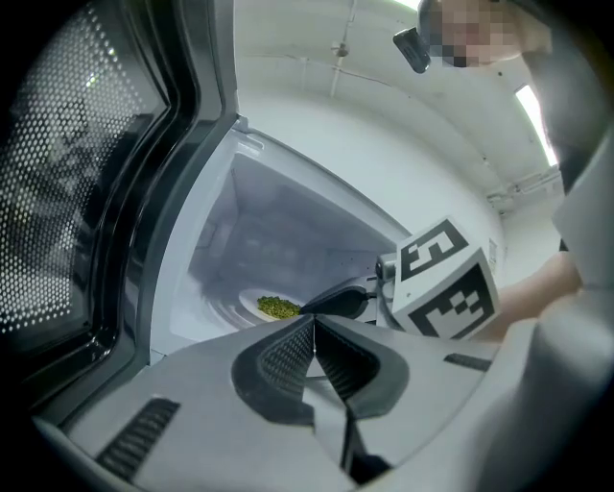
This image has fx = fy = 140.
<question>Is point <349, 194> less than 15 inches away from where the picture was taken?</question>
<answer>yes</answer>
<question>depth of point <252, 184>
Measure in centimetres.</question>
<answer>16.7</answer>
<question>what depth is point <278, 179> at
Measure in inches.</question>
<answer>5.5</answer>
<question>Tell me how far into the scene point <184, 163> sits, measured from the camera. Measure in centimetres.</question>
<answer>7.0</answer>
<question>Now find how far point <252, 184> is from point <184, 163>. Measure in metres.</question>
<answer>0.101</answer>
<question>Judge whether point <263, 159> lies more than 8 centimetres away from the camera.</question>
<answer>yes</answer>
